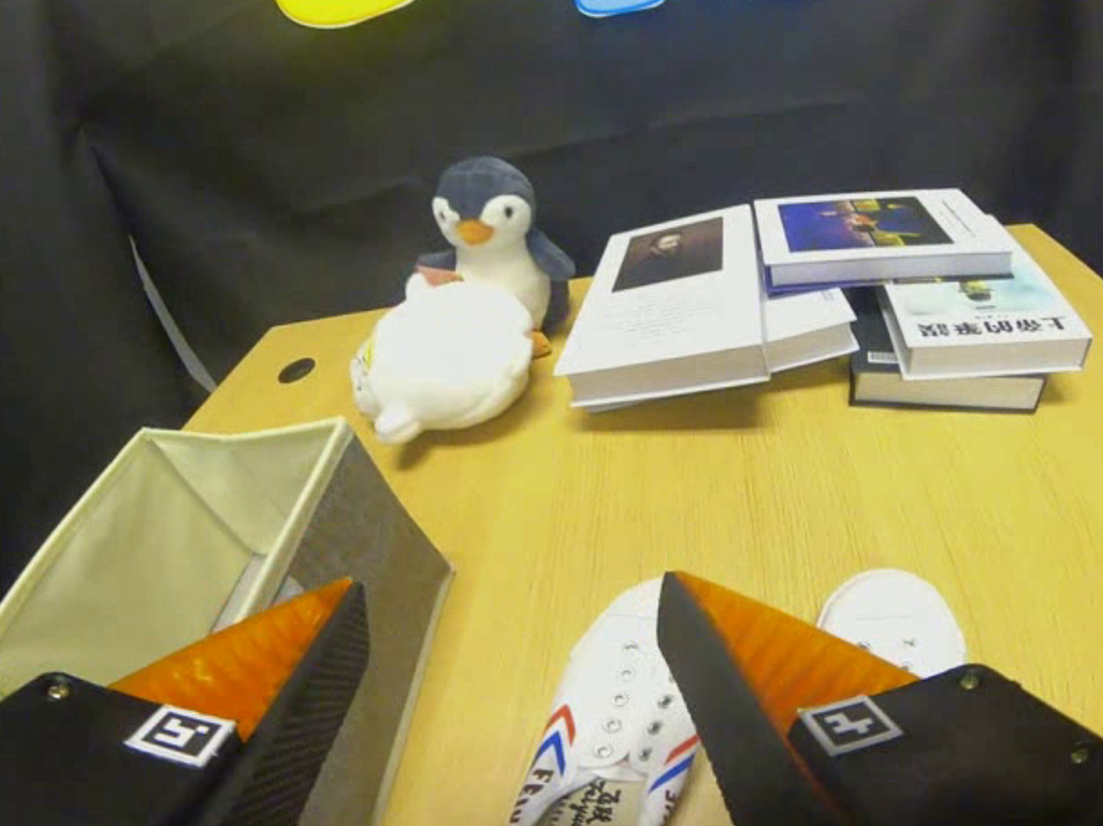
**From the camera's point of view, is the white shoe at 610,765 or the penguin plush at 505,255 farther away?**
the penguin plush

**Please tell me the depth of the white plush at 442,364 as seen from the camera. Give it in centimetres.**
50.5 cm

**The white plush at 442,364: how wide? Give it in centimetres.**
17.3 cm

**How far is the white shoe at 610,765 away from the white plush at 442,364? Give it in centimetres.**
37.9 cm

